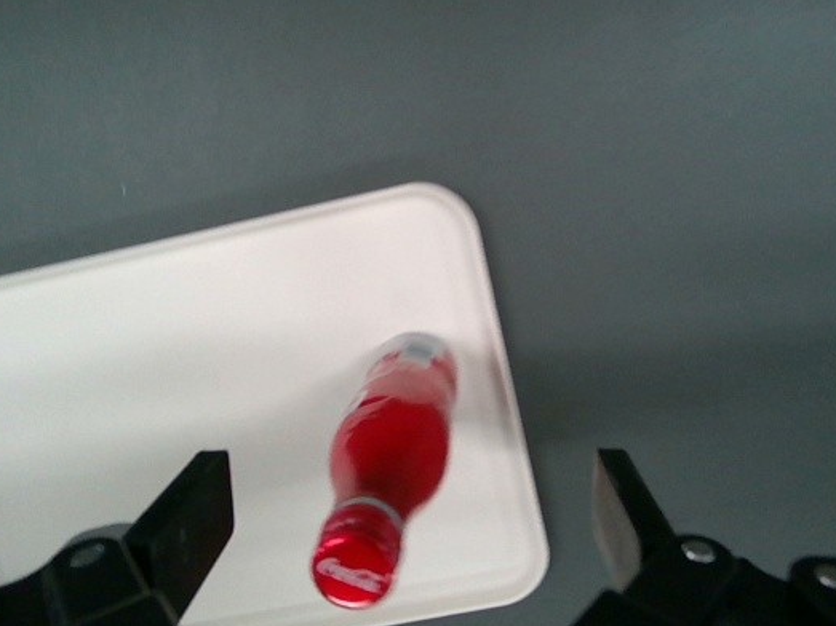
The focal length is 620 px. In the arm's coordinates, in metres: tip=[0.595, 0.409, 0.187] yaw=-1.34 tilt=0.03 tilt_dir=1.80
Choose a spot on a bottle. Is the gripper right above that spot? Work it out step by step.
Bottle: at (387, 473)
Going straight down, the gripper lands at: (435, 320)
Error right in the image ≈ -0.010 m
Error up in the image ≈ -0.020 m
Image right, in the arm's axes = (cos(yaw), sin(yaw)) = (cos(-1.34), sin(-1.34)) = (0.229, -0.973)
Image up, in the arm's axes = (-sin(yaw), cos(yaw)) = (0.973, 0.229)
Move = error right · image right + error up · image up = -0.010 · (0.229, -0.973) + (-0.020) · (0.973, 0.229) = (-0.022, 0.005) m
Target = tip + move = (0.595, 0.409) + (-0.022, 0.005) = (0.573, 0.414) m
Distance to move = √((-0.022)² + 0.005²) = 0.023 m
Lined up (within 0.02 m)? 0.023 ≥ 0.02, so no
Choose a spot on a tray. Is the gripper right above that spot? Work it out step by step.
Tray: at (151, 361)
Going straight down, the gripper lands at: (435, 320)
Error right in the image ≈ -0.143 m
Error up in the image ≈ -0.019 m
Image right, in the arm's axes = (cos(yaw), sin(yaw)) = (cos(-1.34), sin(-1.34)) = (0.229, -0.973)
Image up, in the arm's axes = (-sin(yaw), cos(yaw)) = (0.973, 0.229)
Move = error right · image right + error up · image up = -0.143 · (0.229, -0.973) + (-0.019) · (0.973, 0.229) = (-0.051, 0.135) m
Target = tip + move = (0.595, 0.409) + (-0.051, 0.135) = (0.544, 0.544) m
Distance to move = √((-0.051)² + 0.135²) = 0.144 m
Lined up (within 0.02 m)? 0.144 ≥ 0.02, so no
